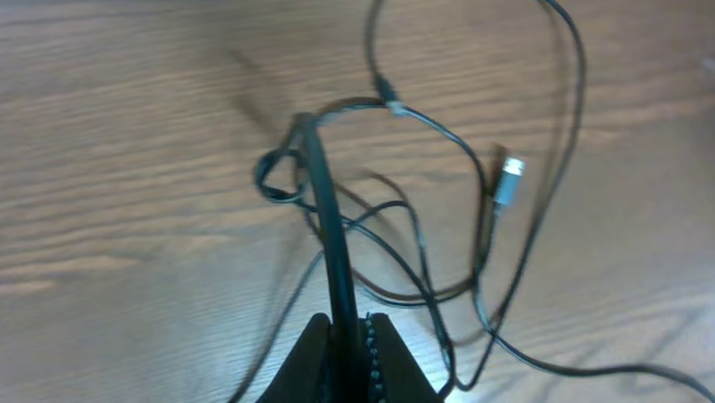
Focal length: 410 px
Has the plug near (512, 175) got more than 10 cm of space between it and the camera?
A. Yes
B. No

A

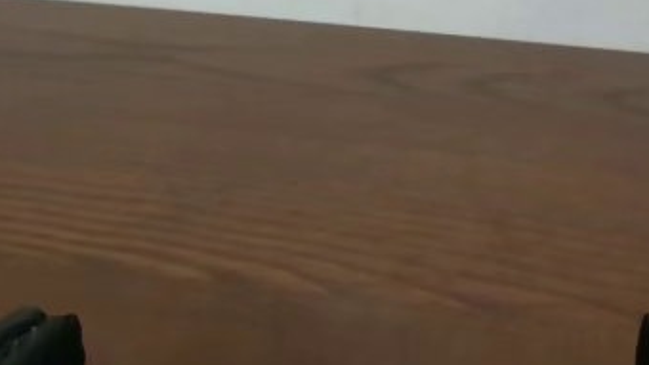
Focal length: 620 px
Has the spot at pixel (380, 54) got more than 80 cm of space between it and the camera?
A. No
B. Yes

A

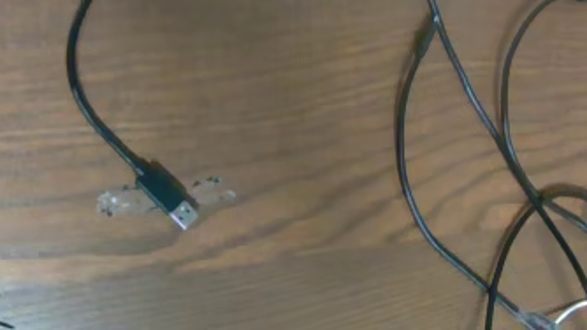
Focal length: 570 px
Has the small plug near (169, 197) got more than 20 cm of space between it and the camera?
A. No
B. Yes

B

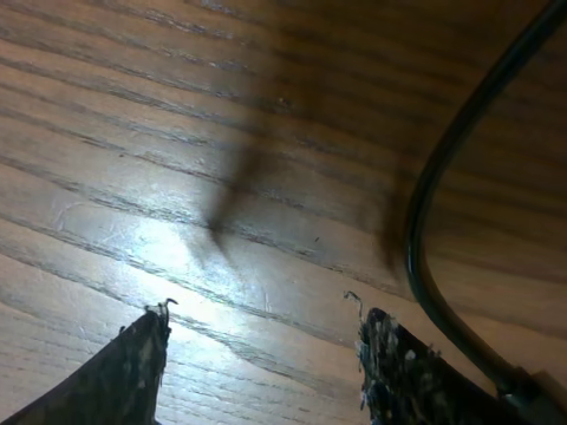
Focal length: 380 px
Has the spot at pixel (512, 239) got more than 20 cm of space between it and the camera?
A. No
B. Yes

A

